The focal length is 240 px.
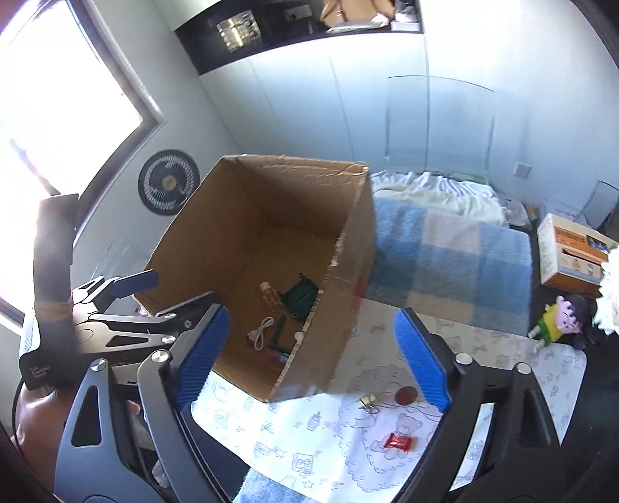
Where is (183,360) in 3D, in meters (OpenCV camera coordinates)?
(-0.047, 0.043, 0.071)

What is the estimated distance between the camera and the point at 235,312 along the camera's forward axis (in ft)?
1.495

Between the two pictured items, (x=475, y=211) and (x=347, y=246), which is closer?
(x=347, y=246)

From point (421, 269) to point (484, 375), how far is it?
37.6 centimetres

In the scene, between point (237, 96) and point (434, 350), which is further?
point (237, 96)

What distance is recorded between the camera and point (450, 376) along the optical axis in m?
0.067

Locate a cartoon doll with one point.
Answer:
[561, 321]

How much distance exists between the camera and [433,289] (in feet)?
1.264

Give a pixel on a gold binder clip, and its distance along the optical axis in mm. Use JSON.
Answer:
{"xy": [368, 402], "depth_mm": 310}

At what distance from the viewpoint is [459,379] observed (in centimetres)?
6.5

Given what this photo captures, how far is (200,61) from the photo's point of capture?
1.009 meters

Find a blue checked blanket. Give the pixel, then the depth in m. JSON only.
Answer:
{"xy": [449, 263], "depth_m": 0.399}

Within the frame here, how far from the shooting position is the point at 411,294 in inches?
15.49

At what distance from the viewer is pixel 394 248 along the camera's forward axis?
0.448m

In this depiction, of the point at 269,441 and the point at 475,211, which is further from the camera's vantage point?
the point at 475,211

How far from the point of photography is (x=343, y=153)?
1.331 meters

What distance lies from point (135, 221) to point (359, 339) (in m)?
1.239

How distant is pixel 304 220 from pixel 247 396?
369 mm

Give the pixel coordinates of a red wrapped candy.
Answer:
[399, 442]

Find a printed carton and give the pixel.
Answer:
(573, 252)

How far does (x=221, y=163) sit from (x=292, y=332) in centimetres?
33.1

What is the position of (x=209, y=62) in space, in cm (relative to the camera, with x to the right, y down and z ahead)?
(-60.9, -108.6, 101.6)
